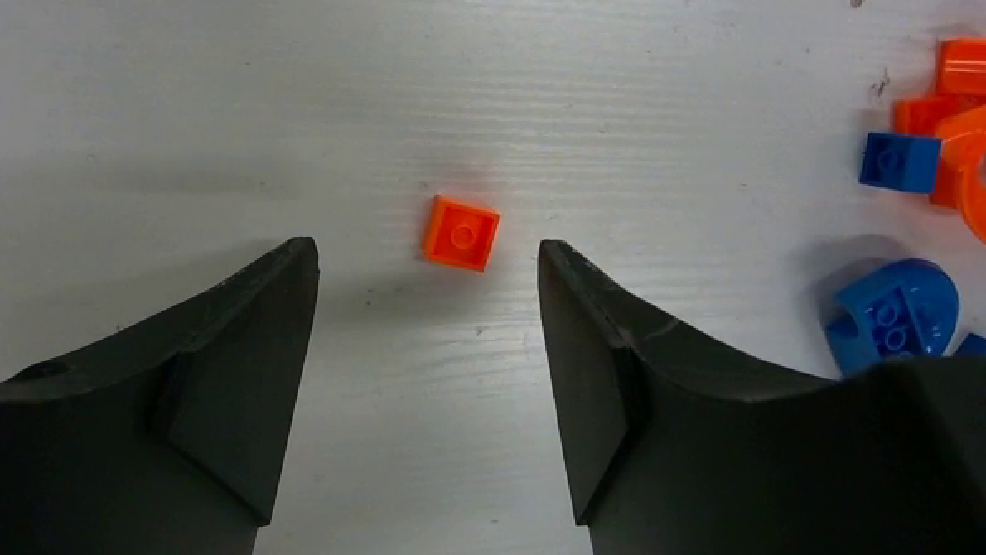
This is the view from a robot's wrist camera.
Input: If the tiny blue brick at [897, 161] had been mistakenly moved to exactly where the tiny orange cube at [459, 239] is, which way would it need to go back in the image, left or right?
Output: Right
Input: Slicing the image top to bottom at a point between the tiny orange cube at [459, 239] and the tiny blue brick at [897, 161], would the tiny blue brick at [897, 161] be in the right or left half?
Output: Right
